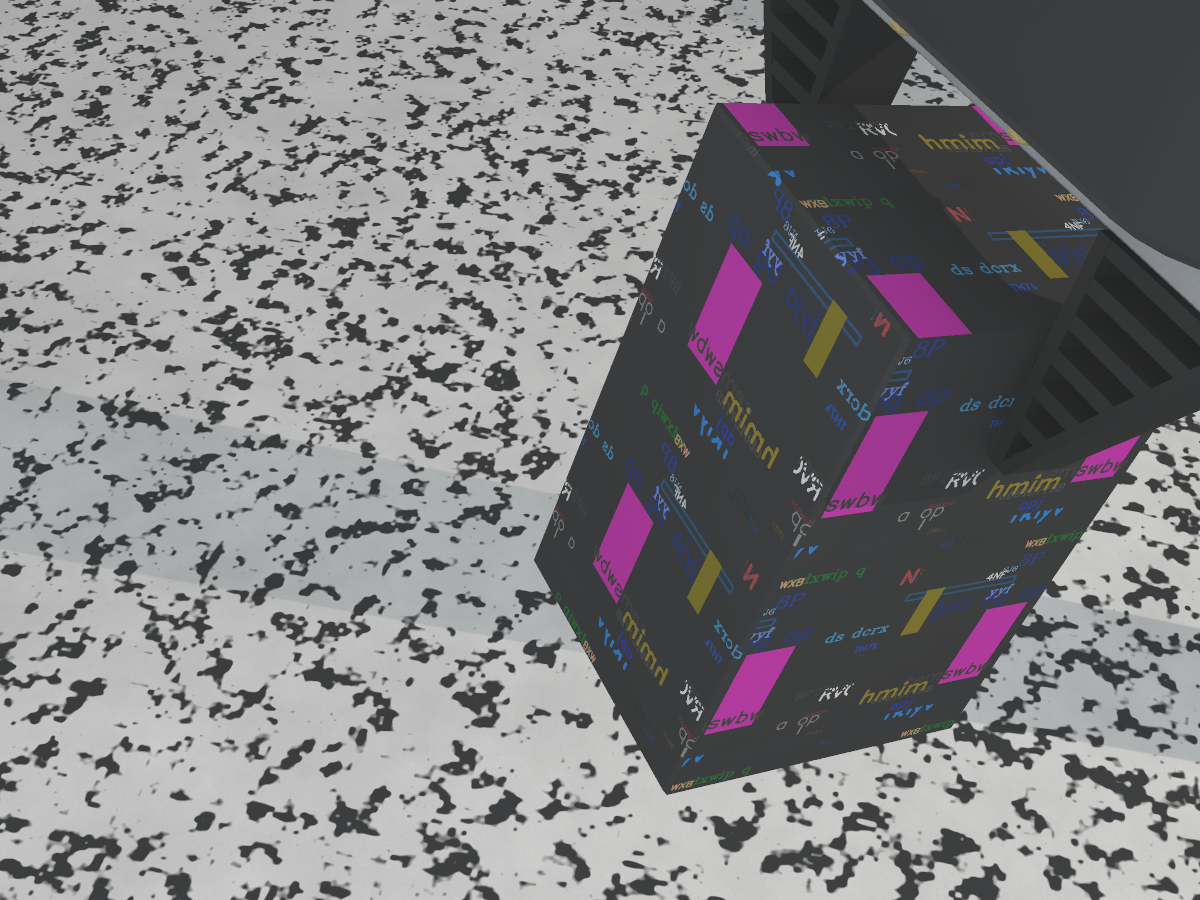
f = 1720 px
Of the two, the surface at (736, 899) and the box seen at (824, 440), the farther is the surface at (736, 899).
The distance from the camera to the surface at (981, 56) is 270 mm.
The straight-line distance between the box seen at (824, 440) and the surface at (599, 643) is 89 mm.
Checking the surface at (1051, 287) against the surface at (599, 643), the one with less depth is the surface at (1051, 287).
